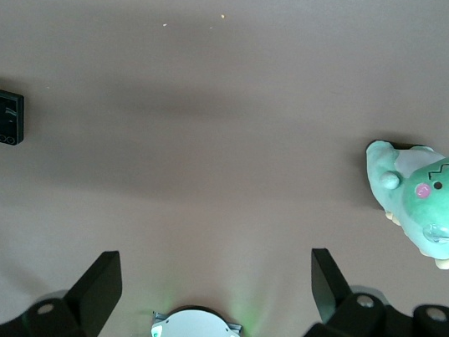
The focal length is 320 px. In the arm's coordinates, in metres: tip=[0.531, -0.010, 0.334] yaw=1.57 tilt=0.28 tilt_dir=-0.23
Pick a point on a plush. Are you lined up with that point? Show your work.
Plush: at (445, 201)
Spot straight below the gripper: (242, 89)
Gap right in the picture ≈ 0.228 m
Gap up in the picture ≈ -0.084 m
Picture right, in the arm's axes = (cos(yaw), sin(yaw)) = (cos(1.57), sin(1.57)) = (0.001, 1.000)
Picture up, in the arm's axes = (-sin(yaw), cos(yaw)) = (-1.000, 0.001)
Move = gap right × picture right + gap up × picture up = 0.228 × (0.001, 1.000) + (-0.084) × (-1.000, 0.001) = (0.084, 0.228) m
Goal = tip + move = (0.531, -0.010) + (0.084, 0.228) = (0.615, 0.218) m
Length of the move = √(0.084² + 0.228²) = 0.243 m
Lined up (within 0.02 m)? 0.243 ≥ 0.02, so no
